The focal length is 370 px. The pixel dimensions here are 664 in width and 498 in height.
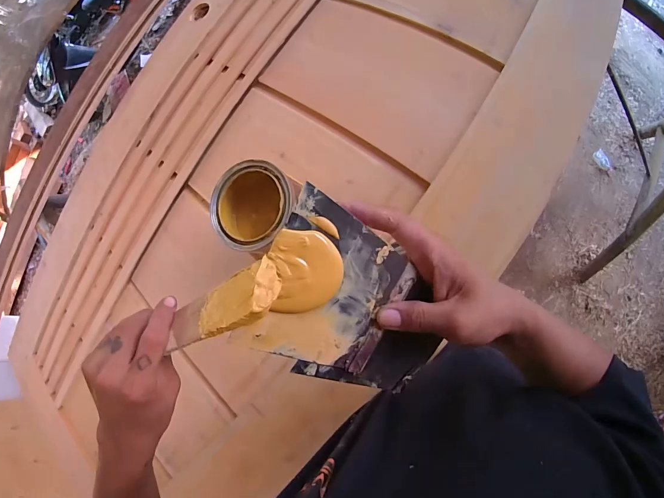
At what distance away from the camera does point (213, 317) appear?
216 millimetres

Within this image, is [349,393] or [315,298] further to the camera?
[349,393]

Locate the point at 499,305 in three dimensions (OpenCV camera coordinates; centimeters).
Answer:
(11.9, 3.7, 23.5)

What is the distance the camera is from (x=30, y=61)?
151.3 cm

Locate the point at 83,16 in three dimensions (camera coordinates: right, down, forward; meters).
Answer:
(-2.134, -2.236, 2.293)

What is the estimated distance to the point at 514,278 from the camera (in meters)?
1.210

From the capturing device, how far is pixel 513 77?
423 millimetres

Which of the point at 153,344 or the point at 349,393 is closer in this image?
the point at 153,344

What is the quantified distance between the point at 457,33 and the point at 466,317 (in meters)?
0.450

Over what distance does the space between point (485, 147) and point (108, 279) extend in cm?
69.8

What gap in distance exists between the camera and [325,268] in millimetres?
229

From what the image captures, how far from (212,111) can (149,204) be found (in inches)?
8.27

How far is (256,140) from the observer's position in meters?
0.551

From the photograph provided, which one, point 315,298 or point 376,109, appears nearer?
point 315,298

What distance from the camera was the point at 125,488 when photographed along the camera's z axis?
0.793 ft

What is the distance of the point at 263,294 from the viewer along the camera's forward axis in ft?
0.662

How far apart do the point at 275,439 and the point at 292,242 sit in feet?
1.265

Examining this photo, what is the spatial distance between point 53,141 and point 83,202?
33.0 centimetres

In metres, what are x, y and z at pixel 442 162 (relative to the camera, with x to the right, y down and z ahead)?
(0.151, -0.112, 0.462)

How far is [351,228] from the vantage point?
0.764ft

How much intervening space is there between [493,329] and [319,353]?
0.407 ft
